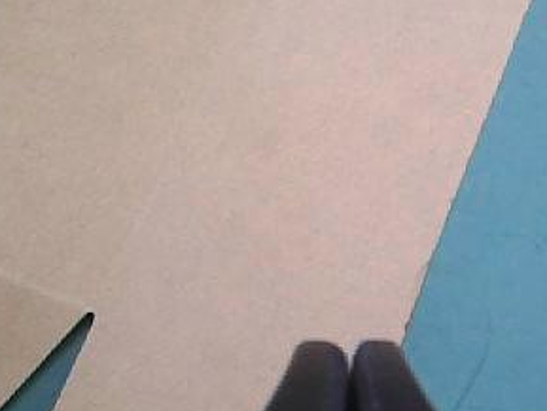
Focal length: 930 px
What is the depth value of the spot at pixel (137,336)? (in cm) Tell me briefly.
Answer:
32.3 cm from the camera.
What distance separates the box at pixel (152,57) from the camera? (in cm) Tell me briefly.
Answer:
Estimated at 35.2 cm.
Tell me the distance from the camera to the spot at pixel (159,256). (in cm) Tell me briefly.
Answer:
I'd estimate 33.1 cm.
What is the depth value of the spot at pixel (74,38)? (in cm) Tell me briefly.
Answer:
About 35.3 cm from the camera.
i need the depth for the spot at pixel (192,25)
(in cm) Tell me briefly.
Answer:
35.6 cm, roughly.
